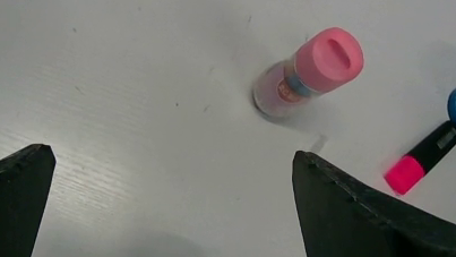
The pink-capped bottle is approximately 3.5 cm in width.
